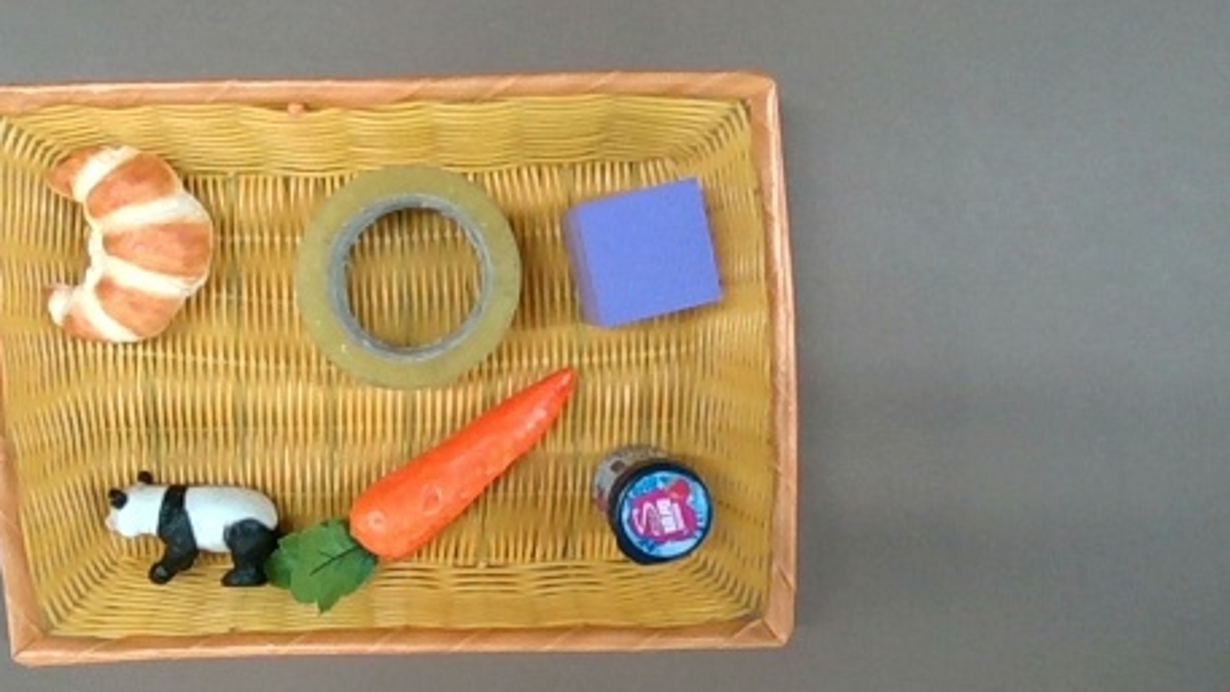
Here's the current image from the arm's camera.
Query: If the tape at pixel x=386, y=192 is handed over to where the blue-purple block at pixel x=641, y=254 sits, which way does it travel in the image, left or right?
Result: right
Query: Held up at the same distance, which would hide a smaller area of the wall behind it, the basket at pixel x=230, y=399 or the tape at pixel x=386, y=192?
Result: the tape
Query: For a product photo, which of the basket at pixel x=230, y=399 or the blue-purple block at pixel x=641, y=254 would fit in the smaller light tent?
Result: the blue-purple block
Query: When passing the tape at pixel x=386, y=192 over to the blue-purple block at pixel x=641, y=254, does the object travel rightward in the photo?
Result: yes
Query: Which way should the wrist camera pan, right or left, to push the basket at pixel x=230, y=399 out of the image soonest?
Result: right
